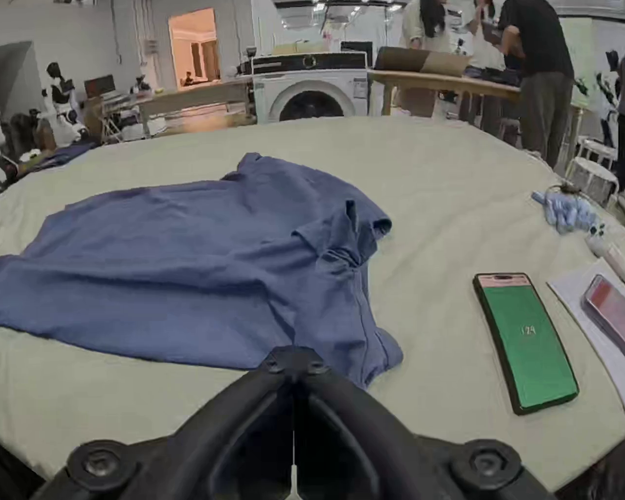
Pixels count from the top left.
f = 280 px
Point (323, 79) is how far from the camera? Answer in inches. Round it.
47
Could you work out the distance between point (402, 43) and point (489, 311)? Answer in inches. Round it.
85
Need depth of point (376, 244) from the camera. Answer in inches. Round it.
13
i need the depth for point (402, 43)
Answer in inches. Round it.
64
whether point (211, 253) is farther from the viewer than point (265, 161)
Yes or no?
no
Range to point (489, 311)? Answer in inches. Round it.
10
